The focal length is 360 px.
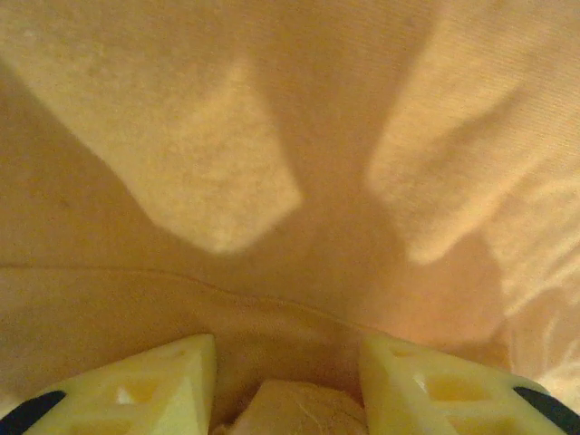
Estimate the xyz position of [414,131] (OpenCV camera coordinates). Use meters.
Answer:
(0.029, -0.020, 0.080)

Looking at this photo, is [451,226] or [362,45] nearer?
[362,45]

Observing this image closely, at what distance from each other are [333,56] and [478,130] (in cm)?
3.9

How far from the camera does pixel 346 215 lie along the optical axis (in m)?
0.087

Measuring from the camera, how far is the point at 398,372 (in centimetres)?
6.9

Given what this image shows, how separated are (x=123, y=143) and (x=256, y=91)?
0.029m

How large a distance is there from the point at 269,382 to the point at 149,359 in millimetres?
35

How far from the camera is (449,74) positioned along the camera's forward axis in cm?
7.6

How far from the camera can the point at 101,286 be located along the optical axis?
81 millimetres

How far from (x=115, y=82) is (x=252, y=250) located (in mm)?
45

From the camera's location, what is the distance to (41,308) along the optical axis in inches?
3.07

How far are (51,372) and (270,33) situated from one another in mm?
90

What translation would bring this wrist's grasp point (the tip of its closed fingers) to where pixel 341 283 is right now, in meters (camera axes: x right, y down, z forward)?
(0.014, -0.018, 0.001)

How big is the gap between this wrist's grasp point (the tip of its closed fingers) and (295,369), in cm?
0.8

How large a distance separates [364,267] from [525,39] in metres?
0.063

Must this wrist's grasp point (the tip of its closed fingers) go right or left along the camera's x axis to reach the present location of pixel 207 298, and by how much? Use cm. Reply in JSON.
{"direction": "left", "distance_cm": 2.0}

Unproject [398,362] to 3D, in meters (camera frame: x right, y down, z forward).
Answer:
(0.023, 0.030, 0.073)

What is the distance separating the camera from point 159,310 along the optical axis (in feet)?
0.280

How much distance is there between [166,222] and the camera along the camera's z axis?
8.1cm

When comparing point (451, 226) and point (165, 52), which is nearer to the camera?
point (165, 52)

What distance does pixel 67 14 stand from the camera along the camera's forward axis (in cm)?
6.2

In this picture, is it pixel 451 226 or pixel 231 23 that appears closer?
pixel 231 23

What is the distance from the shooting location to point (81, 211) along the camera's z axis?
7.5 cm

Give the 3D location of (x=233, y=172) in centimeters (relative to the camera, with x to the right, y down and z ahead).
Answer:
(-1.1, -1.0, 7.8)
